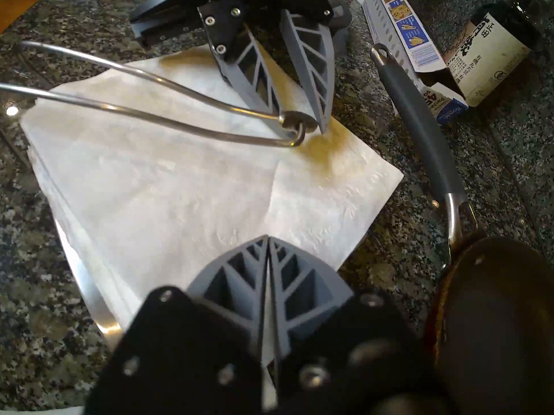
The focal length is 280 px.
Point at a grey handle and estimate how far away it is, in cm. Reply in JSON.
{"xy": [423, 128], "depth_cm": 20.8}
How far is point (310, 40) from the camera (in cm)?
15.8
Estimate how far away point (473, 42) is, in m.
0.292
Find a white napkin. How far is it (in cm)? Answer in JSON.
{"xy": [149, 201], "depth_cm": 11.7}
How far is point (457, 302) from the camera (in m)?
0.170
